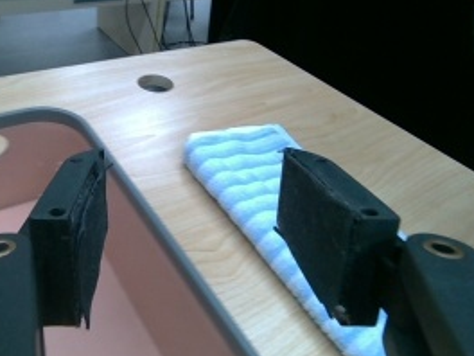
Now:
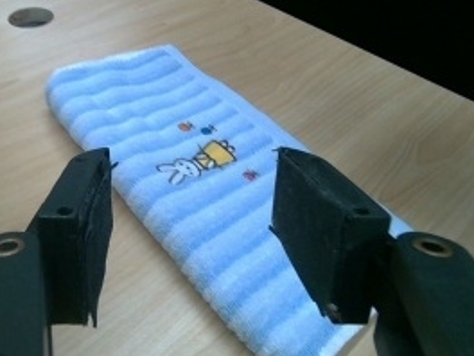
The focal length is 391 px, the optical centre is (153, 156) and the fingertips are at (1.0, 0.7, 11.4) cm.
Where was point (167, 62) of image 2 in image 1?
[277, 138]
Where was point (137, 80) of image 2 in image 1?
[255, 150]
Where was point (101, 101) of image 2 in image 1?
[230, 164]
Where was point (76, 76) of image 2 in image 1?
[210, 142]
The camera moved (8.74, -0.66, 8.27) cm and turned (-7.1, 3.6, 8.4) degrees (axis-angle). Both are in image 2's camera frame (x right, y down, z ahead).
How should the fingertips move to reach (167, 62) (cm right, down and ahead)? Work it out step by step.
Same point in image 1: (277, 138)
Lens distortion: small
Corrected for the turn = (277, 138) rotated by (7.1, -3.6, -8.4) degrees = (245, 74)
Shift in x = 245 − 167 = 78 px
Pixels from centre = 245 − 153 = 92 px
Depth = (focal length × move right − pixels from centre × move ahead) ÷ shift = (391 × 8.74 − 92 × 8.27) ÷ 78 = (3417.34 − 760.84) ÷ 78 = 2656.5 ÷ 78 = 34.1 cm
Right of the camera = (x − centre x) × depth ÷ focal length = (167 − 153) × 34.1 ÷ 391 = 1.2 cm
Down from the camera = (y − centre y) × depth ÷ focal length = (62 − 156) × 34.1 ÷ 391 = -8.2 cm
Offset = (right, down, depth) − fingertips = (1.2, -8.2, 34.1) − (1.0, 0.7, 11.4) = (0.2, -8.9, 22.7) cm
Between the fingers? no
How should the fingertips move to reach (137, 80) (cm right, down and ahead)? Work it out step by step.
Same point in image 1: (255, 150)
Lens distortion: small
Corrected for the turn = (255, 150) rotated by (7.1, -3.6, -8.4) degrees = (225, 89)
Shift in x = 225 − 137 = 88 px
Pixels from centre = 225 − 153 = 72 px
Depth = (focal length × move right − pixels from centre × move ahead) ÷ shift = (391 × 8.74 − 72 × 8.27) ÷ 88 = (3417.34 − 595.44) ÷ 88 = 2821.9 ÷ 88 = 32.1 cm
Right of the camera = (x − centre x) × depth ÷ focal length = (137 − 153) × 32.1 ÷ 391 = -1.3 cm
Down from the camera = (y − centre y) × depth ÷ focal length = (80 − 156) × 32.1 ÷ 391 = -6.2 cm
Offset = (right, down, depth) − fingertips = (-1.3, -6.2, 32.1) − (1.0, 0.7, 11.4) = (-2.3, -6.9, 20.7) cm
Between the fingers? no
